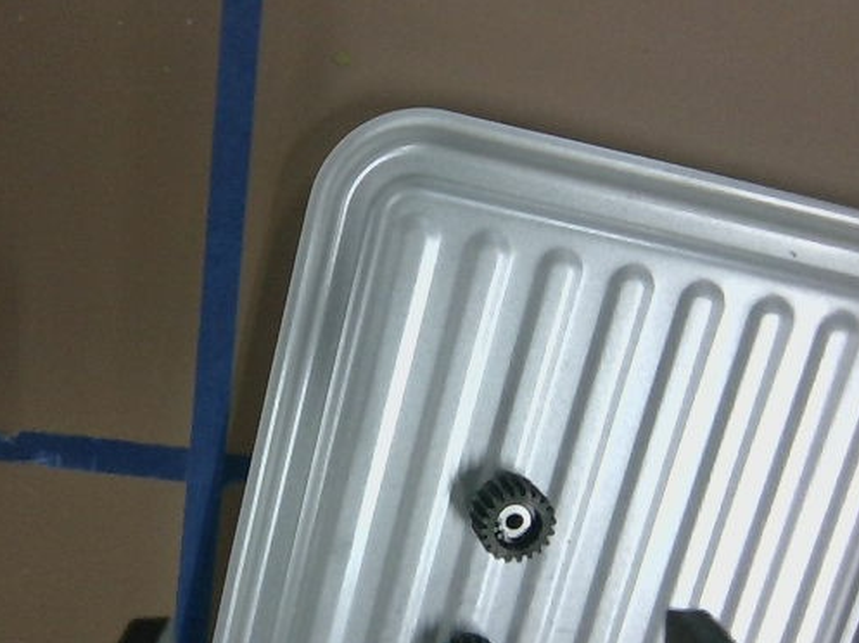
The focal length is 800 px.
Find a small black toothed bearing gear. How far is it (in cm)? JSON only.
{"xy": [510, 510], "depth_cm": 21.8}
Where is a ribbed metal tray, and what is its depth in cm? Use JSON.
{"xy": [659, 341], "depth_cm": 22.1}
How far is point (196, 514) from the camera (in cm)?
22.7
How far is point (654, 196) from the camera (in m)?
0.213
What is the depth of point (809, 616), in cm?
23.7
